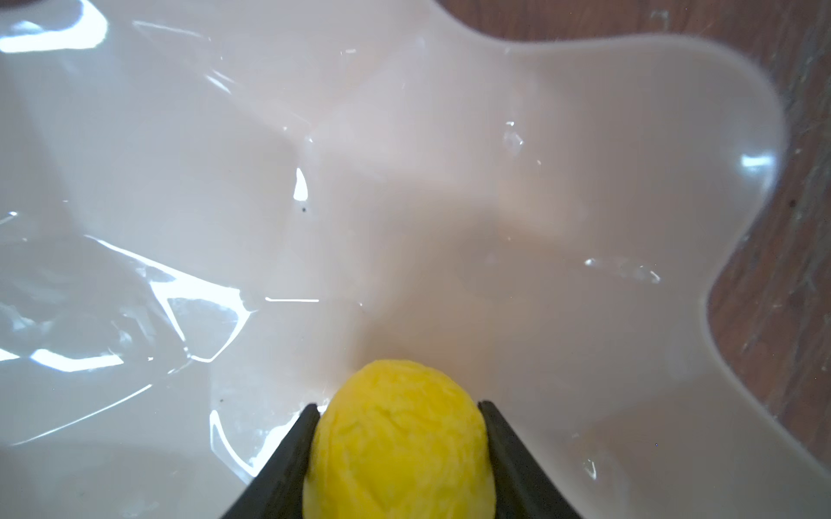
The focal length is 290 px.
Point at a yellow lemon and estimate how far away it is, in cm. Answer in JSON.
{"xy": [399, 460], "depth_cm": 7.0}
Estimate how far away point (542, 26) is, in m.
0.103
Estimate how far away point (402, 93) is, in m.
0.083
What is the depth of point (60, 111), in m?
0.078
